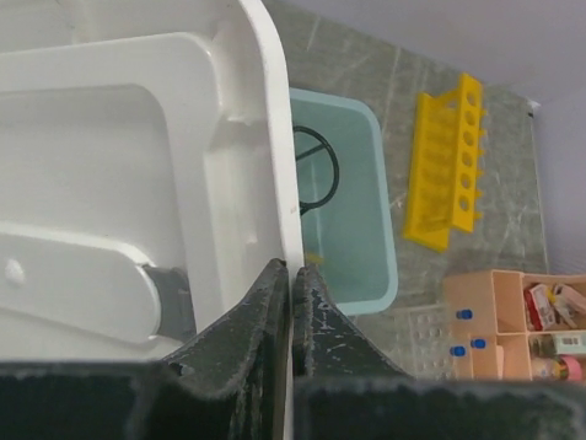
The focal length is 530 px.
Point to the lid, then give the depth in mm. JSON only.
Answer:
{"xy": [44, 150], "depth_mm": 182}

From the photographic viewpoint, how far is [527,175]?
0.924m

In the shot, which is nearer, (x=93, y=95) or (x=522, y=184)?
(x=93, y=95)

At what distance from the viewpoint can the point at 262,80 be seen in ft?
0.459

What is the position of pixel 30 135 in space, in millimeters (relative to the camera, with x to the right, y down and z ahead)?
(-89, -29, 184)

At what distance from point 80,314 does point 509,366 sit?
67.1 centimetres

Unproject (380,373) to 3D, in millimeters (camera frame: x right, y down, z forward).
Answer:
(13, 22, 76)

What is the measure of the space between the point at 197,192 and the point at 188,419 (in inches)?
4.37

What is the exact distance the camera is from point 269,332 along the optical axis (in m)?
0.095

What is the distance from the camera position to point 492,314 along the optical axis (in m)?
0.672

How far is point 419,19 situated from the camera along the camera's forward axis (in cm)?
74.0

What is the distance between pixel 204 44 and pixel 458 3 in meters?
0.662

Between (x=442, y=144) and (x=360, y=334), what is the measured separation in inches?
27.79

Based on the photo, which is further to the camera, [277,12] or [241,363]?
[277,12]

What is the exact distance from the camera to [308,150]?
542mm

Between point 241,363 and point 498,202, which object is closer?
point 241,363

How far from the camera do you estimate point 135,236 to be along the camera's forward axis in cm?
17.1

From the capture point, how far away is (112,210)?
6.84 inches
